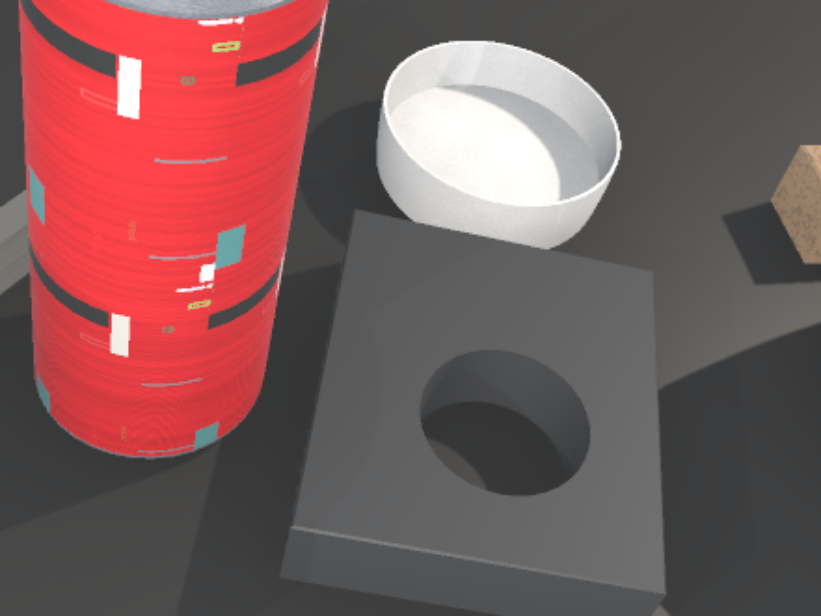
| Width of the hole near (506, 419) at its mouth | 4.1 centimetres |
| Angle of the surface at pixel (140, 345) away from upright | 0° |
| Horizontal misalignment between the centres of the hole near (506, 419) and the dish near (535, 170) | 10.7 centimetres |
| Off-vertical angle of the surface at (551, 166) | 90° |
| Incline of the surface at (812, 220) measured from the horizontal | 90° |
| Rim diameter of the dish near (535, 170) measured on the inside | 6.9 centimetres |
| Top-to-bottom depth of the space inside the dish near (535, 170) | 1.6 centimetres |
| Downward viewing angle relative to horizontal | 49° |
